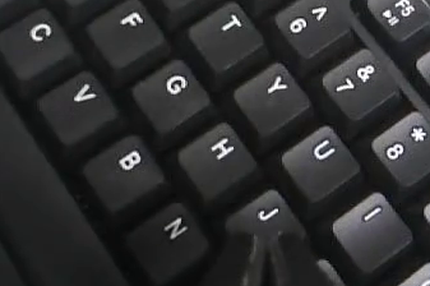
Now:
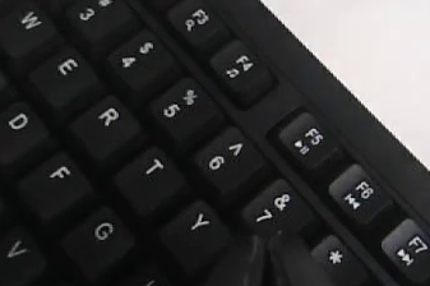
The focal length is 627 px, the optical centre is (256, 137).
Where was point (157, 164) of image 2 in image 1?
[234, 20]
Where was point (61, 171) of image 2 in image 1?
[133, 18]
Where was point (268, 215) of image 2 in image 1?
[350, 85]
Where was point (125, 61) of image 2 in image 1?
out of view
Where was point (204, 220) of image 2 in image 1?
[282, 84]
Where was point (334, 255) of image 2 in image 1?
[417, 133]
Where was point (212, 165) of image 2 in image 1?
[293, 27]
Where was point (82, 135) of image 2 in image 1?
out of view
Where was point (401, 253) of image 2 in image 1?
out of view
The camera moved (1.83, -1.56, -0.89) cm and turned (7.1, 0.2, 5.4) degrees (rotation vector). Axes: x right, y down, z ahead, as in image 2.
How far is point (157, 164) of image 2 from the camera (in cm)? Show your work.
In image 1: (234, 20)
Lens distortion: small
With the camera's turn undone = (234, 20) rotated by (-7.1, -0.2, -5.4) degrees = (225, 101)
Parallax in x = 225 - 157 = 68 px
Pixels from centre = 225 - 256 = -31 px
Depth = (focal length × move right - pixels from centre × move ahead) / parallax = (627 × 1.83 - (-31) × (-0.89)) / 68 = (1147.41 - 27.59) / 68 = 1119.82 / 68 = 16.5 cm
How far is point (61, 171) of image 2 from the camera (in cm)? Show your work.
In image 1: (133, 18)
Lens distortion: small
With the camera's turn undone = (133, 18) rotated by (-7.1, -0.2, -5.4) degrees = (126, 109)
Parallax in x = 126 - 61 = 65 px
Pixels from centre = 126 - 256 = -130 px
Depth = (focal length × move right - pixels from centre × move ahead) / parallax = (627 × 1.83 - (-130) × (-0.89)) / 65 = (1147.41 - 115.7) / 65 = 1031.71 / 65 = 15.9 cm
